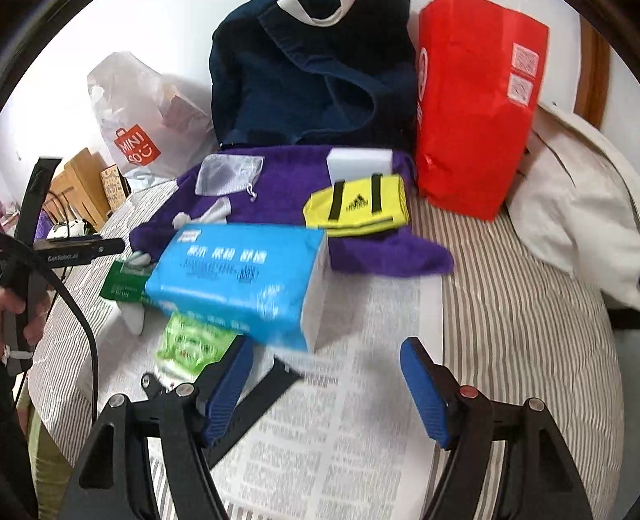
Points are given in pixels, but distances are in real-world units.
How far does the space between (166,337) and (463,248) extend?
317 millimetres

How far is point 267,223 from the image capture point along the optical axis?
0.306 metres

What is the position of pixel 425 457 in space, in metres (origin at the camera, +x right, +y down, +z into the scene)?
(0.075, 0.140, 0.128)

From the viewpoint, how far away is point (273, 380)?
7.23 inches

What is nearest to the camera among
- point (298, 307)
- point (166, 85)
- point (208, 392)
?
point (208, 392)

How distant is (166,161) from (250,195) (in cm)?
24.3

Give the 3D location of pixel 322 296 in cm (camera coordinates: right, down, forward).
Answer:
(0.2, 3.1, 21.3)

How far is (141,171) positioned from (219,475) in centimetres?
55.4

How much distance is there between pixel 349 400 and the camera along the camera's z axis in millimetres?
168

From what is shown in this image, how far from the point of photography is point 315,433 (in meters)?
0.152

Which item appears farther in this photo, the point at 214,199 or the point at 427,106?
the point at 214,199

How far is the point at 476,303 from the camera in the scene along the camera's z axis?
210 mm

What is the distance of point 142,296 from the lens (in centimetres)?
23.1

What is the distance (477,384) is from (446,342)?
0.157 ft

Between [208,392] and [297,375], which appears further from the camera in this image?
[297,375]

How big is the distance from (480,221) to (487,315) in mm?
147

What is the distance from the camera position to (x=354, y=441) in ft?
0.477

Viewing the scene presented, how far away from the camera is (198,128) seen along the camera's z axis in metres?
0.427

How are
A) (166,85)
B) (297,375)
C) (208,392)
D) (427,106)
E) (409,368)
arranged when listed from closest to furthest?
(208,392)
(409,368)
(297,375)
(427,106)
(166,85)

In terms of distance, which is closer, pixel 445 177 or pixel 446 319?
pixel 446 319

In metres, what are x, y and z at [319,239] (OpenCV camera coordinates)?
(-0.001, -0.016, 0.201)

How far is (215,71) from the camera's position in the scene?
35.6cm

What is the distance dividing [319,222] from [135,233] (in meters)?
0.258
